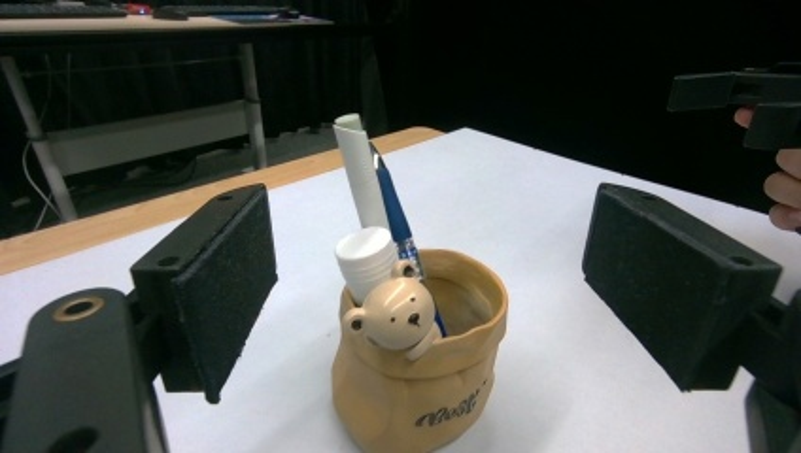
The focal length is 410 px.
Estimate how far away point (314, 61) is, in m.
2.381
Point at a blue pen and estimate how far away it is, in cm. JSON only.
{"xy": [395, 210], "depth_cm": 20.5}
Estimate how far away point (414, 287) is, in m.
0.156
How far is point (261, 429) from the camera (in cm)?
21.2
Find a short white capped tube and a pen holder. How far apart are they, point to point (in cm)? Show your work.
Short white capped tube: at (367, 257), depth ≈ 16.9 cm
Pen holder: at (422, 378), depth ≈ 17.2 cm
Gap in the image plane ≈ 5.6 cm
Depth gap = 17.2 − 16.9 = 0.3 cm
Total distance = √(gap in the image plane² + depth gap²) = √(5.6² + 0.3²) = 5.6 cm
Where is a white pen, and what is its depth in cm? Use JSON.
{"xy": [361, 174], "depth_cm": 17.8}
